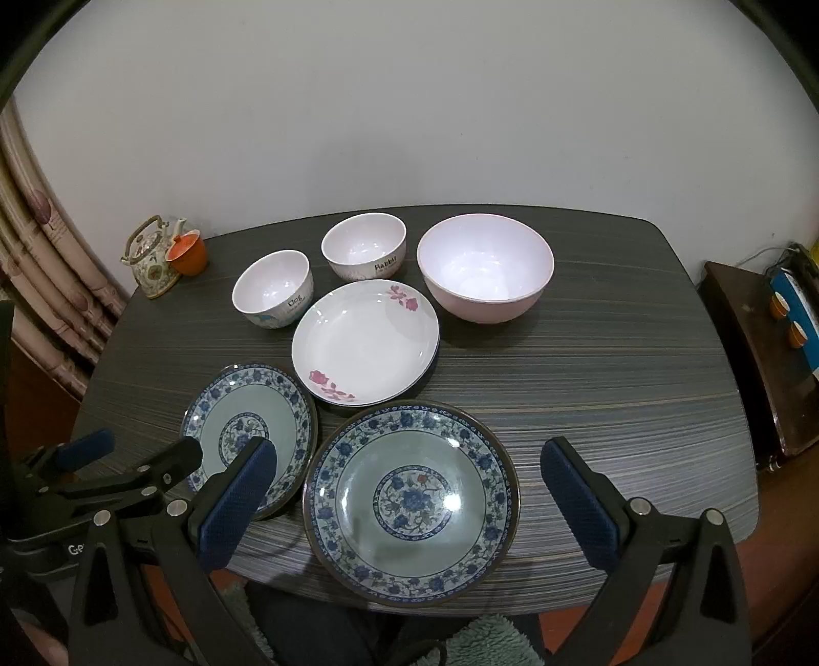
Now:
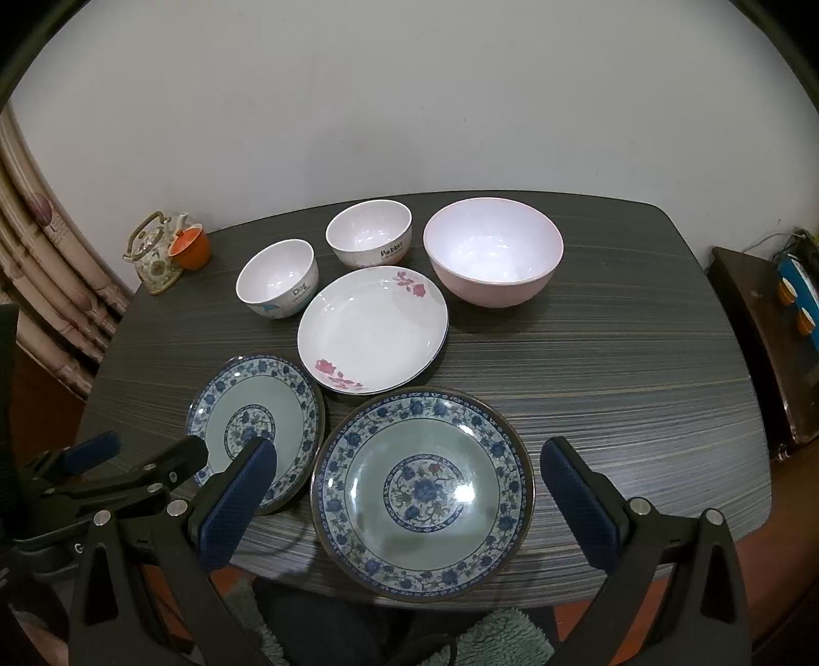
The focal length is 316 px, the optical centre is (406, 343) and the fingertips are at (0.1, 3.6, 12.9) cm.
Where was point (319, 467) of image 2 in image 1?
[311, 476]
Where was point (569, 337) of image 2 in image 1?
[558, 353]
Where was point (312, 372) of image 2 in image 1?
[305, 383]
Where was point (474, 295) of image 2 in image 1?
[465, 311]
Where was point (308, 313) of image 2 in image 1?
[302, 325]
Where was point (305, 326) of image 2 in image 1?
[299, 337]
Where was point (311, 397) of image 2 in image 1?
[304, 407]
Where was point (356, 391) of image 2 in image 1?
[348, 403]
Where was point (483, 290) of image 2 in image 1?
[474, 307]
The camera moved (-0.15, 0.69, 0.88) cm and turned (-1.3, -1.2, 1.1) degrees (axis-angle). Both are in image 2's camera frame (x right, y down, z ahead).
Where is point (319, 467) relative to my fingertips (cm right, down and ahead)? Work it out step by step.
Match in image 1: (311, 476)
Lens distortion: small
Without the rotation = (311, 476) rotated by (1.3, 1.2, -1.1) degrees = (321, 469)
Parallax in x = 321 - 319 = 2 px, too small to triangulate
Depth ≈ 27.0 cm
Right of the camera ≈ -8.1 cm
Down from the camera ≈ 11.6 cm
From the fingertips = (right, down, depth) - fingertips = (-8.1, 11.6, 27.0) - (0.1, 3.6, 12.9) = (-8.2, 8.0, 14.1) cm
Would the fingertips close on that exact spot? no
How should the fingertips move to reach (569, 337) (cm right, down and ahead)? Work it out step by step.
Match in image 1: (558, 353)
Lens distortion: small
Without the rotation = (558, 353) rotated by (1.3, 1.2, -1.1) degrees = (566, 343)
Parallax in y = 343 - 337 = 6 px, too small to triangulate
Depth ≈ 32.0 cm
Right of the camera ≈ 18.3 cm
Down from the camera ≈ -0.6 cm
From the fingertips = (right, down, depth) - fingertips = (18.3, -0.6, 32.0) - (0.1, 3.6, 12.9) = (18.2, -4.2, 19.1) cm
Would the fingertips close on that exact spot? no
